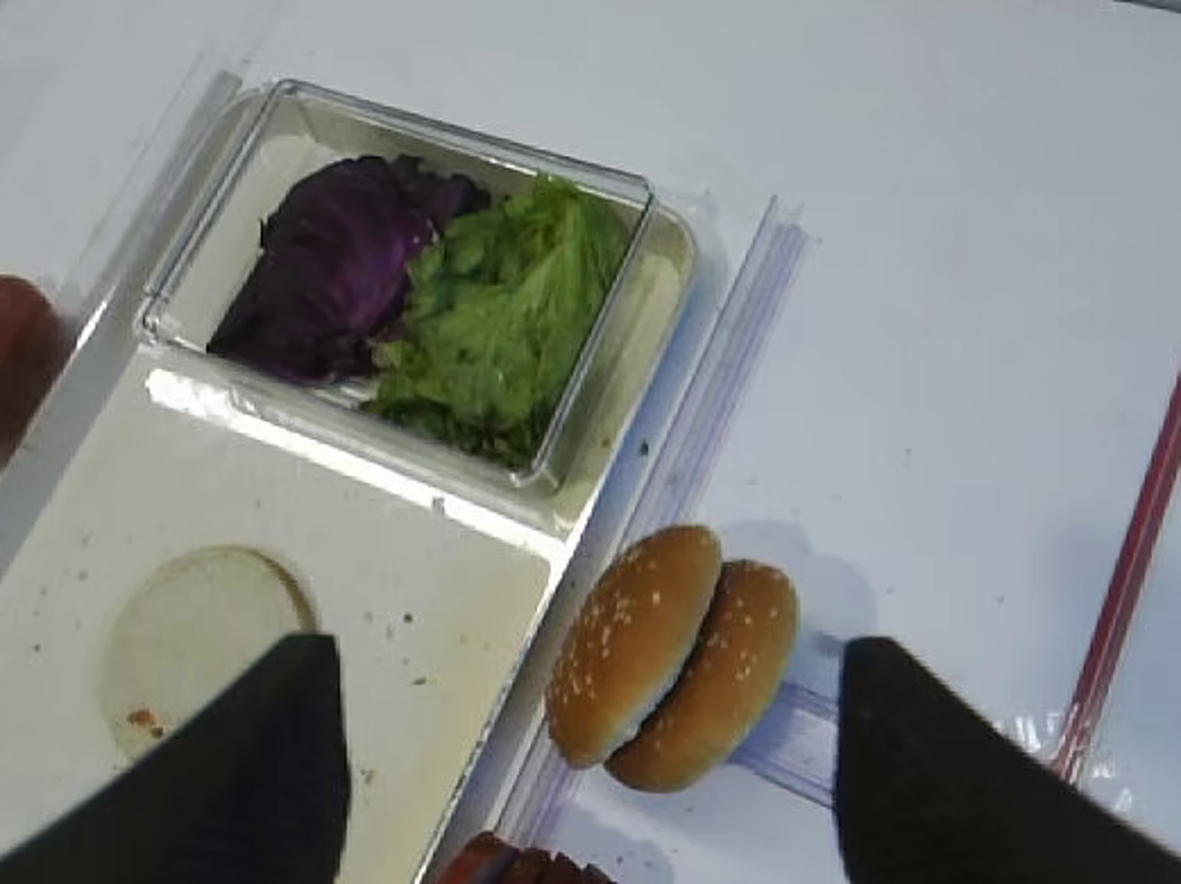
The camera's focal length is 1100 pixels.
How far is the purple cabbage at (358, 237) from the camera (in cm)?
49.7
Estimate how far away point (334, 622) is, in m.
0.46
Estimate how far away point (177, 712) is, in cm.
45.2
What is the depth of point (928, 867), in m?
0.09
